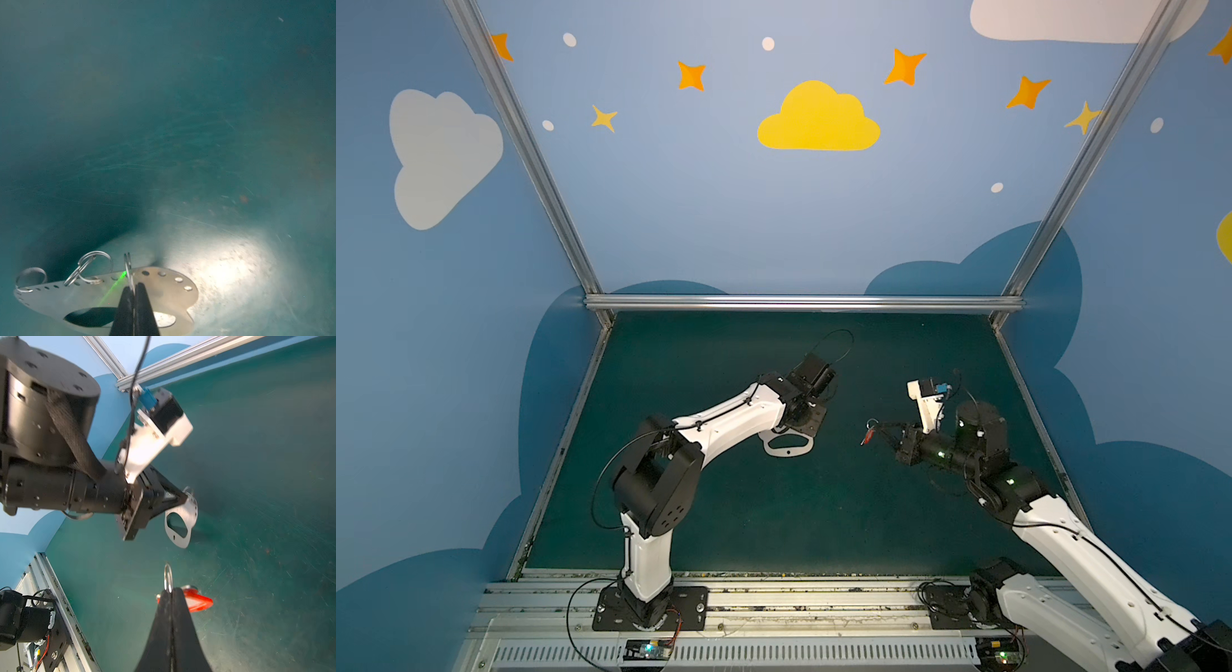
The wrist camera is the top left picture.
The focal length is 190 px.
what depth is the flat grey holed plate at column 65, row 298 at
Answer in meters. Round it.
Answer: 0.14 m
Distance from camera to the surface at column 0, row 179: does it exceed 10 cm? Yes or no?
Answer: Yes
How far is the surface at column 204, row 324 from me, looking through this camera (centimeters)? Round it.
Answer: 17 cm
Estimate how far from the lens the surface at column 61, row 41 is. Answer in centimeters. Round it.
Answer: 17 cm
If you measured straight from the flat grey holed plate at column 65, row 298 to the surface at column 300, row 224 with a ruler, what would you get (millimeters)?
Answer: 218 mm
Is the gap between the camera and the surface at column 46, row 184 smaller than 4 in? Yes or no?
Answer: No
